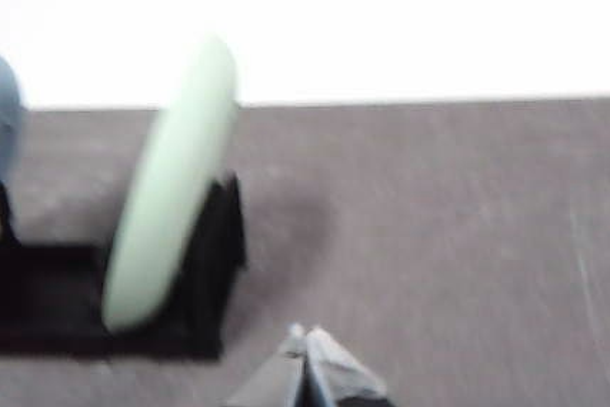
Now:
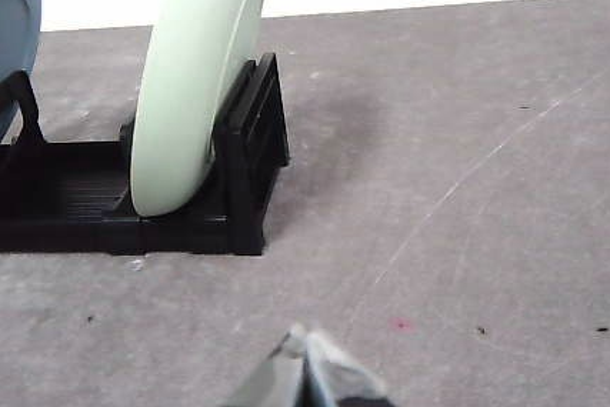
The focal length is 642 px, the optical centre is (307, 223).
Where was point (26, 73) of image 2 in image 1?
[2, 183]
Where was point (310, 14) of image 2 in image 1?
[270, 106]
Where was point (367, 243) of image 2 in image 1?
hidden
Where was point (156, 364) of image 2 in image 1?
out of view
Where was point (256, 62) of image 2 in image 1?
[221, 186]
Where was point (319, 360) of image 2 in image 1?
on the gripper
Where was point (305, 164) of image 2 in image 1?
[260, 267]
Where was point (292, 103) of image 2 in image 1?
[250, 202]
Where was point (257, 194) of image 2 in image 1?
[216, 305]
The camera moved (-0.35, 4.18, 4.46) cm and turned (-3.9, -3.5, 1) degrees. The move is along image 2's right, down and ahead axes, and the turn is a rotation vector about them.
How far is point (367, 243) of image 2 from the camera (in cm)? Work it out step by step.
Match in image 1: hidden, so can't triangulate
Depth ~ 36.4 cm
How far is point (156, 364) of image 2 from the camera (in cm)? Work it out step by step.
Match in image 1: out of view, so can't triangulate
Depth ~ 30.1 cm
